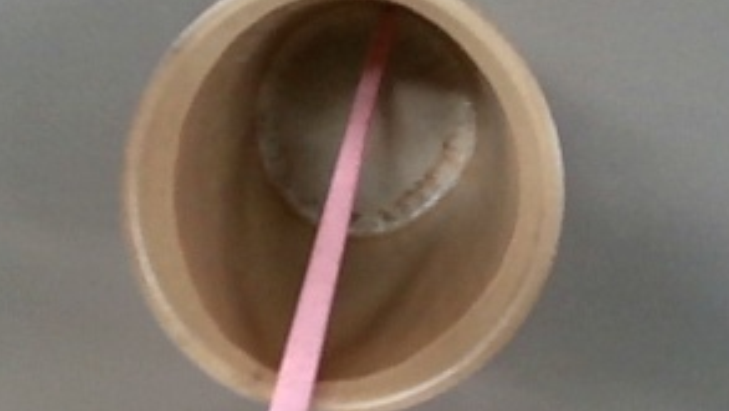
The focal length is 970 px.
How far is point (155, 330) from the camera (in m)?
0.32
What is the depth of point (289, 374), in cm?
17.4
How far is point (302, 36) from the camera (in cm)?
28.3
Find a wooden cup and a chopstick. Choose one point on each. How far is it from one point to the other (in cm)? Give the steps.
Wooden cup: pixel (511, 262), depth ≈ 17.7 cm
Chopstick: pixel (304, 372), depth ≈ 17.4 cm
Offset across the image ≈ 4.3 cm
Depth offset = 17.7 − 17.4 = 0.3 cm
Total distance = √(offset across the image² + depth offset²) = √(4.3² + 0.3²) = 4.3 cm
